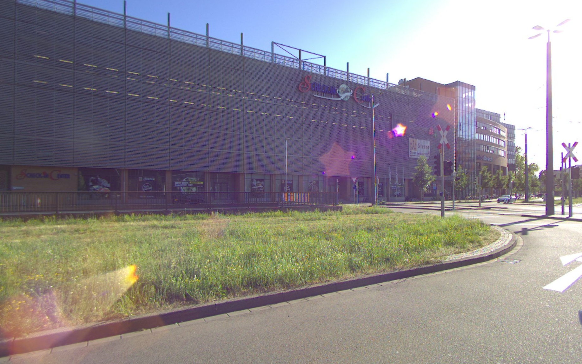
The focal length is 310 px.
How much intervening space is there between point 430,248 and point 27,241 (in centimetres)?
1015

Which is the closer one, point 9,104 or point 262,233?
point 262,233

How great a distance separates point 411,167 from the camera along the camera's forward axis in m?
67.7

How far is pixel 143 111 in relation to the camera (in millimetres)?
41008

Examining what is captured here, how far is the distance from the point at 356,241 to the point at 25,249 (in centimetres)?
780

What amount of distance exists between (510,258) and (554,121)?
17.7 m

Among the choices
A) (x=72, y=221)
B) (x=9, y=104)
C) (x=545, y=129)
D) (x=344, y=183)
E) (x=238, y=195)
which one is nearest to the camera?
(x=72, y=221)

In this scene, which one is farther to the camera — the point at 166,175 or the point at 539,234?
the point at 166,175

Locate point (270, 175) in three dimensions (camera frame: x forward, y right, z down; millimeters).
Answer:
(50861, -3319, -918)

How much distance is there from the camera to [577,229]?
12031 mm

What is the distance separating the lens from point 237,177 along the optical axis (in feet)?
159

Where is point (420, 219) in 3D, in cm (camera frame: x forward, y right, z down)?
(1525, 632, 177)

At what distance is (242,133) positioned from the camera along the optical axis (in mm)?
48266

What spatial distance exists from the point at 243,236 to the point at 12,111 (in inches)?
1563

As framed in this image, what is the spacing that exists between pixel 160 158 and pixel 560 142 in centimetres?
4095

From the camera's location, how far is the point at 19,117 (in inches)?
1362

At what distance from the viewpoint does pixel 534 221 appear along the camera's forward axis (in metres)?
15.3

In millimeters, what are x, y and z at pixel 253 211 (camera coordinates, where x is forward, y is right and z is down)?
(19198, -2301, 1763)

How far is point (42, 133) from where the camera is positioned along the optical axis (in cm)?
3554

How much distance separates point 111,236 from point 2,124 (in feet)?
118

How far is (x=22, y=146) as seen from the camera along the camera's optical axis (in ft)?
114

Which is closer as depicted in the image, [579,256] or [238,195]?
[579,256]

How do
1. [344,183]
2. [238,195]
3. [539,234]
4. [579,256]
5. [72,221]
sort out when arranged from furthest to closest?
[344,183]
[238,195]
[72,221]
[539,234]
[579,256]
